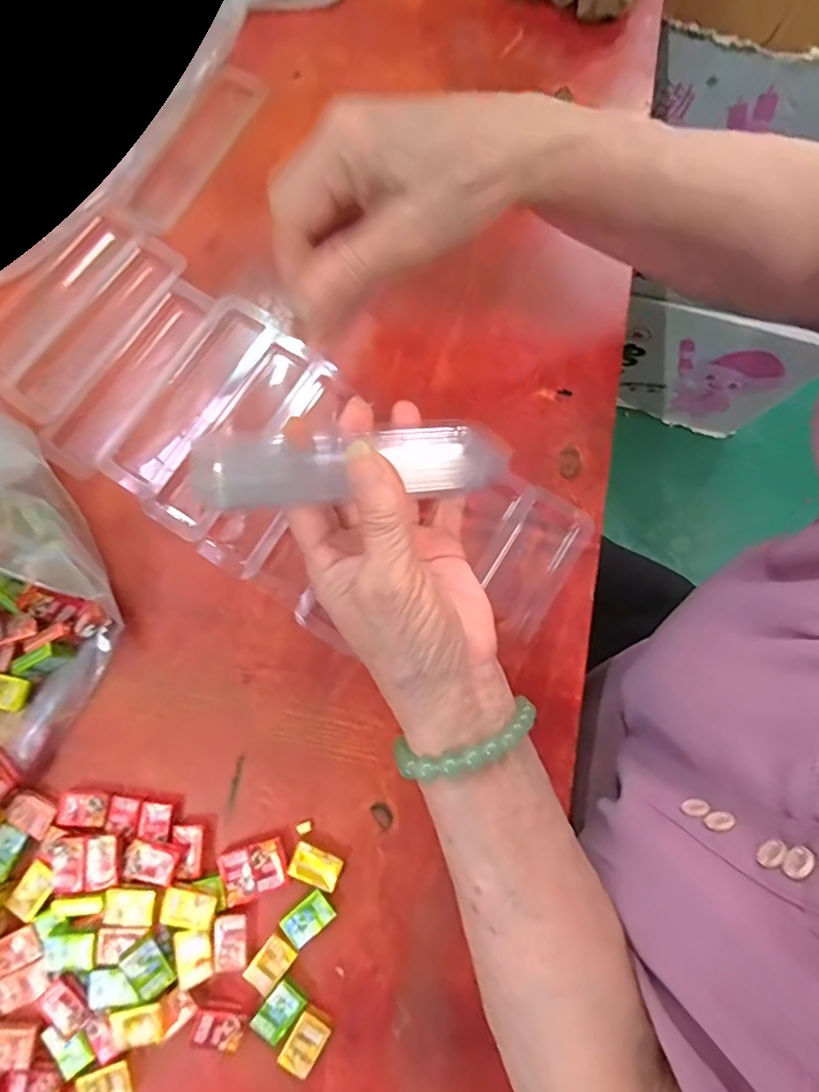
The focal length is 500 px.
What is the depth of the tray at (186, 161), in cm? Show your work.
Endpoints: (249, 73), (141, 227)
Real span ~ 13.0 cm
Span in the image = sqrt((249 - 141)**2 + (227 - 73)**2) = 188 px
Depth = focal length * real span / span in the image = 500 * 13.0 / 188 = 34.6 cm
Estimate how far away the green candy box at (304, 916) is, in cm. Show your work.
Endpoints: (286, 939), (328, 900)
Real span ~ 3.0 cm
Span in the image = sqrt((328 - 286)**2 + (939 - 900)**2) = 57 px
Depth = focal length * real span / span in the image = 500 * 3.0 / 57 = 26.3 cm
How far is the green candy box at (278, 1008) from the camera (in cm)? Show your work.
Endpoints: (297, 986), (261, 1038)
Real span ~ 3.2 cm
Span in the image = sqrt((297 - 261)**2 + (1038 - 986)**2) = 63 px
Depth = focal length * real span / span in the image = 500 * 3.2 / 63 = 25.4 cm
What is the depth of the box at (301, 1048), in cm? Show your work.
Endpoints: (321, 1014), (287, 1073)
Real span ~ 3.4 cm
Span in the image = sqrt((321 - 287)**2 + (1073 - 1014)**2) = 68 px
Depth = focal length * real span / span in the image = 500 * 3.4 / 68 = 25.0 cm
